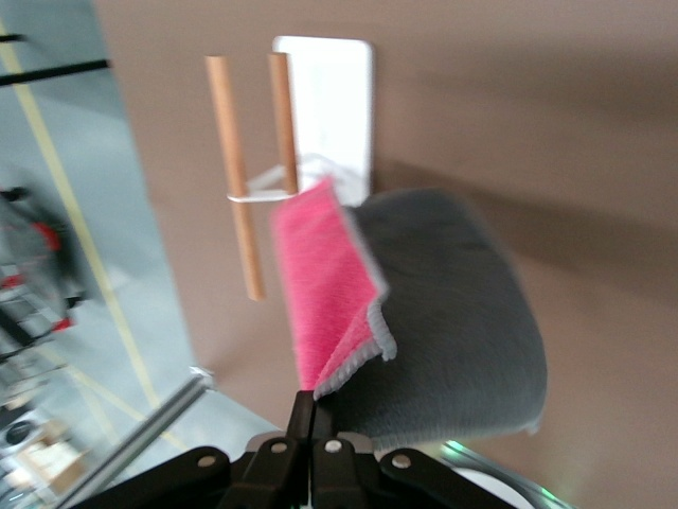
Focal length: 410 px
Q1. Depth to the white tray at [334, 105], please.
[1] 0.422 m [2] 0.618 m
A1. [1]

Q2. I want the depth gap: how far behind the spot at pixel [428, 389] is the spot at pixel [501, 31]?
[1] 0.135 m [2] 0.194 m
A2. [1]

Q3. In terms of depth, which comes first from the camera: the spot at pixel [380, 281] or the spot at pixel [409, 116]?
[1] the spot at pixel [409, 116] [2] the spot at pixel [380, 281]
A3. [2]

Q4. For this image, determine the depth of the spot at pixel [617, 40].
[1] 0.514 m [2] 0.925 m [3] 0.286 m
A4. [3]

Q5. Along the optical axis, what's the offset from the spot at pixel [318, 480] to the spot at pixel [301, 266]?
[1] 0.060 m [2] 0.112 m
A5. [2]

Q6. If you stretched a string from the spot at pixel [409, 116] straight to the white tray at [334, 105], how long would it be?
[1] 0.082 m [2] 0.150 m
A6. [1]

